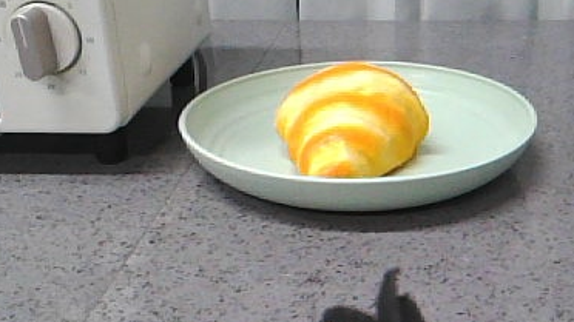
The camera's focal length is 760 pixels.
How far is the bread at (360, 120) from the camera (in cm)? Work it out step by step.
Physical span ≈ 8.4 cm
Edge pixels: (275, 120), (429, 120)
Span in pixels = 429 − 275 = 154 px
Distance from the camera = focal length × physical span / span in pixels = 760 × 8.4 / 154 = 41.5 cm
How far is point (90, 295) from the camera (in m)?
0.309
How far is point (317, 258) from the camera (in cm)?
33.3
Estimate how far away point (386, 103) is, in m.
0.394
